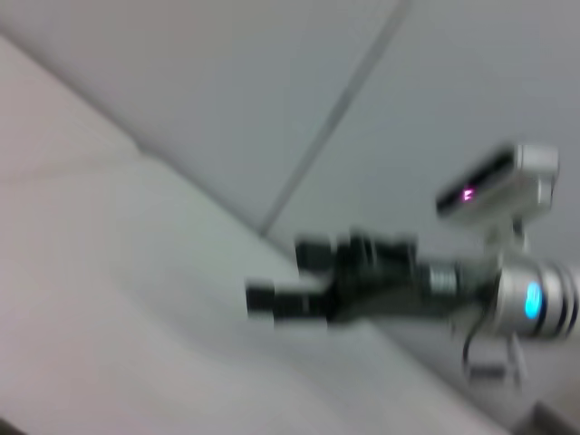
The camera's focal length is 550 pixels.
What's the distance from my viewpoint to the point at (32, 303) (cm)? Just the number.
39.2
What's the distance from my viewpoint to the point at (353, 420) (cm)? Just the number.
49.2
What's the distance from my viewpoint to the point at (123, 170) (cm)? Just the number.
63.0
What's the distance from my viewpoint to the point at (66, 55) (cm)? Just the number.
72.3
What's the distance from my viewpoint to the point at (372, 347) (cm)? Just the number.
62.1
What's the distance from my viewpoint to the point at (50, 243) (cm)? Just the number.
45.5
